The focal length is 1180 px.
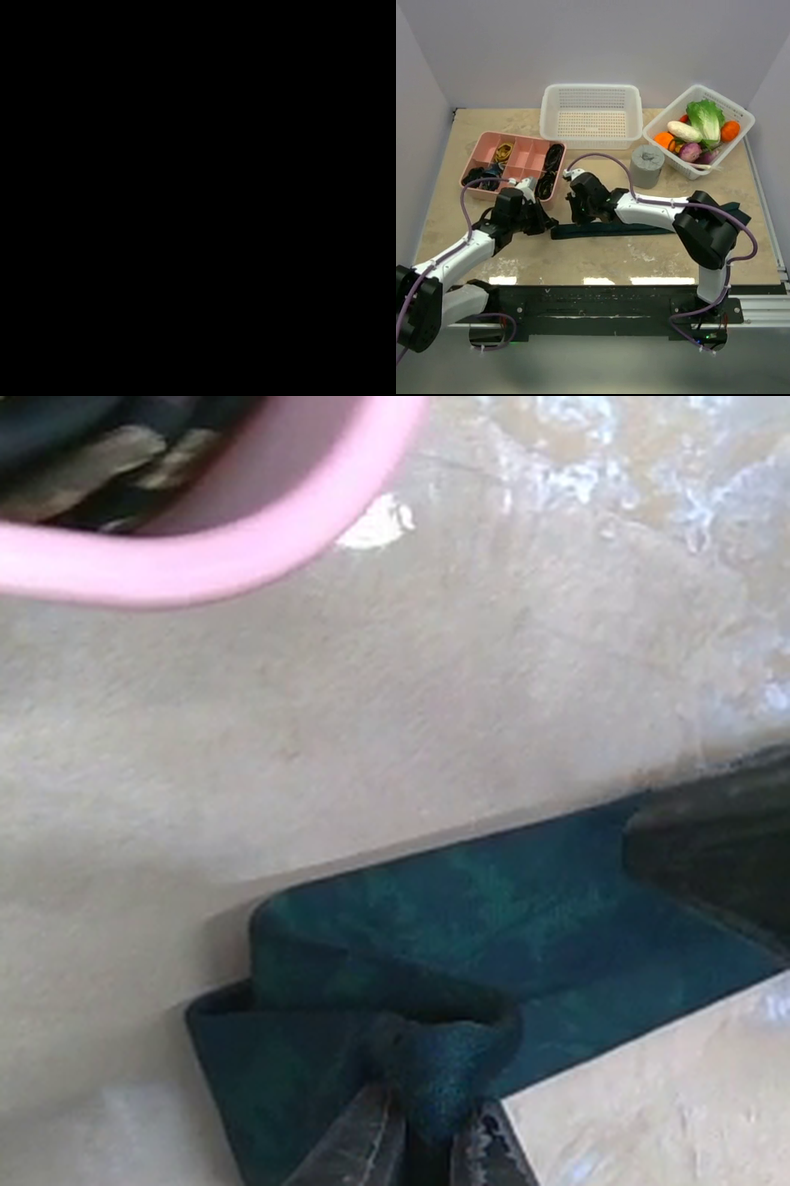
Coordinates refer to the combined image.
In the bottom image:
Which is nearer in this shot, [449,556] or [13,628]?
[13,628]

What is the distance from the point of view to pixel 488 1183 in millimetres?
104

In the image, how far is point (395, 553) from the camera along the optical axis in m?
0.201

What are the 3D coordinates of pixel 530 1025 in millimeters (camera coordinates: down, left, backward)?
(42, -25, -208)

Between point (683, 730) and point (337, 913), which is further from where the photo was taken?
point (683, 730)

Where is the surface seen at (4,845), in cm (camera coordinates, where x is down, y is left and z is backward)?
(0.8, 5.6, -17.3)

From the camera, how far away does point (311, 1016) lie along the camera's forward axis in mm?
176

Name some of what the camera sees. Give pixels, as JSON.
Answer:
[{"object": "tie", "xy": [452, 928]}]

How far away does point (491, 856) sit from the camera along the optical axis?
0.206 metres

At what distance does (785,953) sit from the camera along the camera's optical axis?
0.172 metres

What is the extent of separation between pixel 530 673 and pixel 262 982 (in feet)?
0.245

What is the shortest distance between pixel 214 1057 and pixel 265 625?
68 mm

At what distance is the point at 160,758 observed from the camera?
183 millimetres

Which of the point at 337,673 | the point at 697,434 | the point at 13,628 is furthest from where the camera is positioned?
the point at 697,434

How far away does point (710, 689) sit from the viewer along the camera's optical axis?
236 millimetres

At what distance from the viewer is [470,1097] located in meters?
0.132

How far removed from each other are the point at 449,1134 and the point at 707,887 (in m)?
0.069

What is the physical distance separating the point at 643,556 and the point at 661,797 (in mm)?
64
